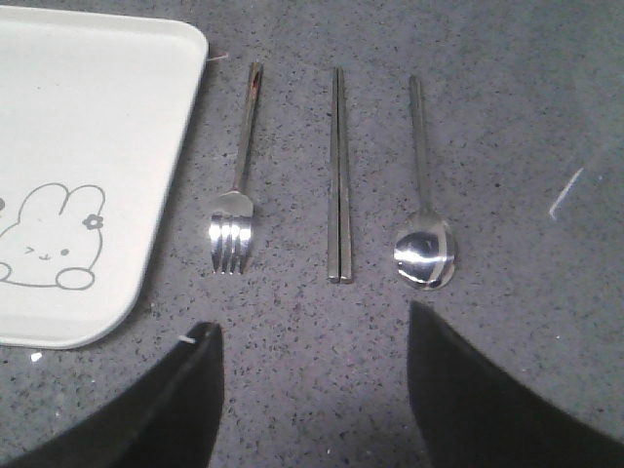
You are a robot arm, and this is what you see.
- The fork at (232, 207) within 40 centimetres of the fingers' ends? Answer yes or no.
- yes
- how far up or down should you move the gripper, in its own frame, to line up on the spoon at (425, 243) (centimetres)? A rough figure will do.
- down 4 centimetres
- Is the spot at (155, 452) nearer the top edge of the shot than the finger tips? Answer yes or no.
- no
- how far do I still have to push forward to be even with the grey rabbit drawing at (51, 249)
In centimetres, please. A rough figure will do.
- about 15 centimetres
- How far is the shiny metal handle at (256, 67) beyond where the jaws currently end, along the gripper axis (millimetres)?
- about 294 millimetres
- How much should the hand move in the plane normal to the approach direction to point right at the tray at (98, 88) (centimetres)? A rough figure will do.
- left 16 centimetres; up 4 centimetres
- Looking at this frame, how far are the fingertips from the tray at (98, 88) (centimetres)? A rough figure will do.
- about 31 centimetres
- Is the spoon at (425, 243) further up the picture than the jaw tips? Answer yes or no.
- yes
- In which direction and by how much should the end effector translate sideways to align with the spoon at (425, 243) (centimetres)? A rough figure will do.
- right 7 centimetres
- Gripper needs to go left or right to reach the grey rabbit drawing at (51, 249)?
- left
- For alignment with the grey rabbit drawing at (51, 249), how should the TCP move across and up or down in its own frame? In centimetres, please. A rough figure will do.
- left 15 centimetres; down 4 centimetres
